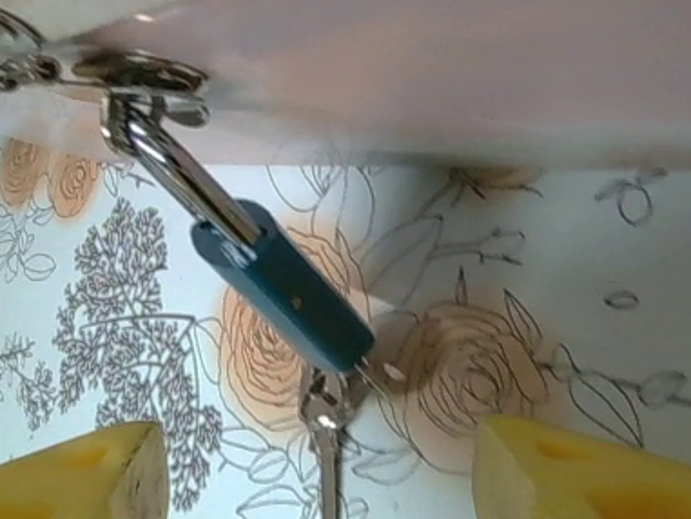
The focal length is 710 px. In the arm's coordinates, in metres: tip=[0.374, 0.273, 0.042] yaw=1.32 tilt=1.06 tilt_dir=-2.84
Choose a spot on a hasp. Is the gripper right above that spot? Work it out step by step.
Hasp: pixel (116, 77)
Where the gripper would land: (434, 453)
Offset right in the image ≈ 0.001 m
Offset up in the image ≈ 0.041 m
Image right, in the arm's axes = (cos(yaw), sin(yaw)) = (cos(1.32), sin(1.32)) = (0.248, 0.969)
Image up, in the arm's axes = (-sin(yaw), cos(yaw)) = (-0.969, 0.248)
Move = offset right · image right + offset up · image up = 0.001 · (0.248, 0.969) + 0.041 · (-0.969, 0.248) = (-0.039, 0.011) m
Goal = tip + move = (0.374, 0.273) + (-0.039, 0.011) = (0.335, 0.284) m
Distance to move = √((-0.039)² + 0.011²) = 0.041 m
Lined up (within 0.02 m)? 0.041 ≥ 0.02, so no
